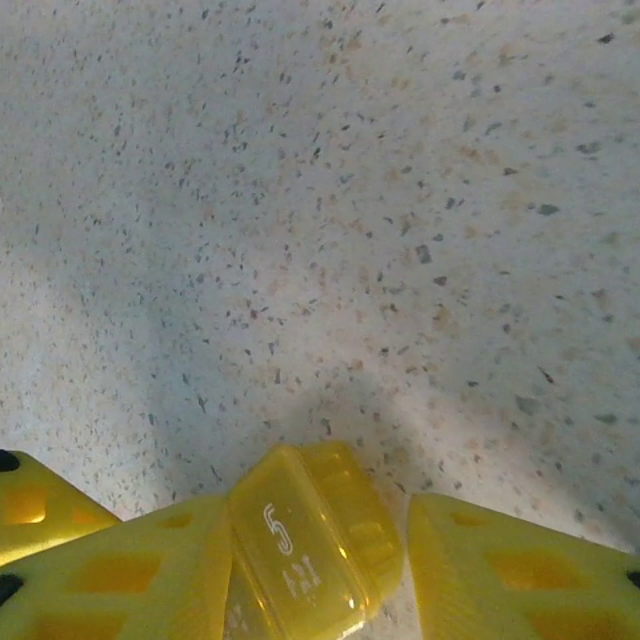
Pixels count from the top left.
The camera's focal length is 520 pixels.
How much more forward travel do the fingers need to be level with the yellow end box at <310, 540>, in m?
about 0.012 metres
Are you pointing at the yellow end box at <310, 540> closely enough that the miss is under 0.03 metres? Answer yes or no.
yes
